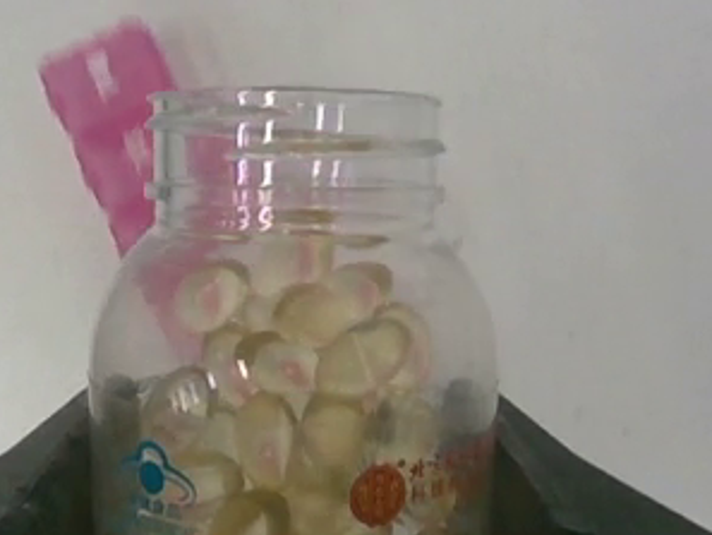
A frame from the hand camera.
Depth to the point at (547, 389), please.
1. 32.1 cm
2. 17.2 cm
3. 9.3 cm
1

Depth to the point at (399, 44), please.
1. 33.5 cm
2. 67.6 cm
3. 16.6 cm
1

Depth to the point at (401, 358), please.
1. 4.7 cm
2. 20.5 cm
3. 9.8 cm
3

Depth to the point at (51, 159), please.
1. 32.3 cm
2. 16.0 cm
1

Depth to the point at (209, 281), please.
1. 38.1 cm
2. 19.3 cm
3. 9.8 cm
3

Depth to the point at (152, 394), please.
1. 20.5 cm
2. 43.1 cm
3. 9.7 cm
3

